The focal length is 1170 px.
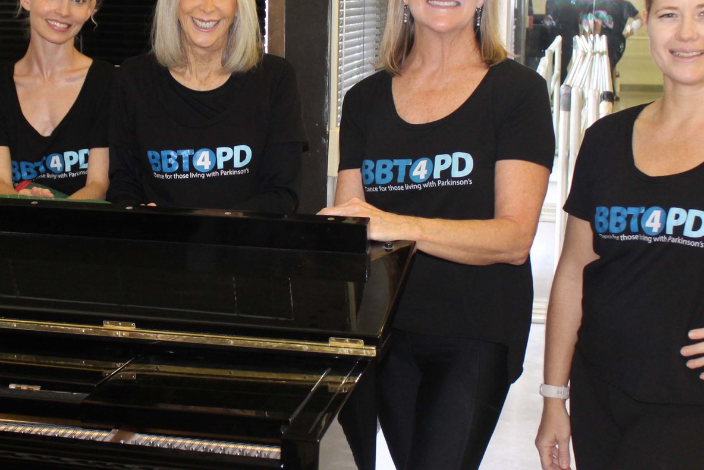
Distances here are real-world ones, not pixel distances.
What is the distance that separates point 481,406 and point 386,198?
42 cm

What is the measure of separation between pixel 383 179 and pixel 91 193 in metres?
0.91

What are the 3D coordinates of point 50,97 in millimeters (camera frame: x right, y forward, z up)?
(-785, 2971, 358)

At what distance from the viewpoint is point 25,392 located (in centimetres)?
162

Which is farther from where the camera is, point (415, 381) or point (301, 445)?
point (415, 381)

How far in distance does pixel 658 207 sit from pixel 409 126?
1.66ft

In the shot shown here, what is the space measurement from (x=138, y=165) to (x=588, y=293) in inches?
41.4

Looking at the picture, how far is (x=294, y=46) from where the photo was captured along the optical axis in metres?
3.95

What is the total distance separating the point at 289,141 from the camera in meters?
2.56

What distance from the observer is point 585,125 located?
6700 mm

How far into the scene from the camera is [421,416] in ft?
7.17

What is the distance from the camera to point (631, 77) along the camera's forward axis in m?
8.72

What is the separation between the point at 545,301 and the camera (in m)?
6.24

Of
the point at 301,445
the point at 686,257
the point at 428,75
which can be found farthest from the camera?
the point at 428,75

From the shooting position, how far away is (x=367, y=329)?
176cm

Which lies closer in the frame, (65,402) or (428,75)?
(65,402)

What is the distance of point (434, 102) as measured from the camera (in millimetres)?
2229

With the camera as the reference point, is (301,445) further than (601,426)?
No

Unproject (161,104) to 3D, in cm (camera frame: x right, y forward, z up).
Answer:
(-42, 252, 29)

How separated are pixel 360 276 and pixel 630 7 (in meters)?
7.51

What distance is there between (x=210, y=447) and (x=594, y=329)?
0.75 metres

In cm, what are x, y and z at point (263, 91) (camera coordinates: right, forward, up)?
(-19, 256, 32)

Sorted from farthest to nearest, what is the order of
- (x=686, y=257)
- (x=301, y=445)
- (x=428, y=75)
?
(x=428, y=75), (x=686, y=257), (x=301, y=445)
